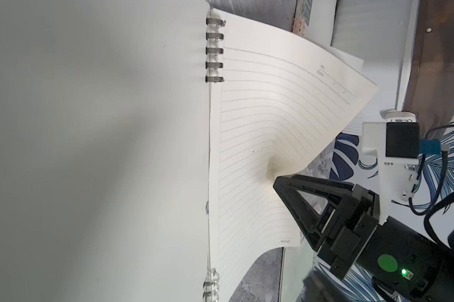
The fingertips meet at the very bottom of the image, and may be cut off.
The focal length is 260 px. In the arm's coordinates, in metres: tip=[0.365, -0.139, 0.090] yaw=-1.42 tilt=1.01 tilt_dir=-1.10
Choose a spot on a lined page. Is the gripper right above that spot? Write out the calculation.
Lined page: at (287, 97)
Where the gripper would land: (88, 224)
Offset right in the image ≈ 0.218 m
Offset up in the image ≈ 0.053 m
Image right, in the arm's axes = (cos(yaw), sin(yaw)) = (cos(-1.42), sin(-1.42)) = (0.150, -0.989)
Image up, in the arm's axes = (-sin(yaw), cos(yaw)) = (0.989, 0.150)
Move = offset right × image right + offset up × image up = 0.218 × (0.150, -0.989) + 0.053 × (0.989, 0.150) = (0.085, -0.208) m
New position = tip + move = (0.365, -0.139) + (0.085, -0.208) = (0.450, -0.347) m
Length of the move = √(0.085² + (-0.208)²) = 0.225 m
Lined up (within 0.02 m)? 0.225 ≥ 0.02, so no
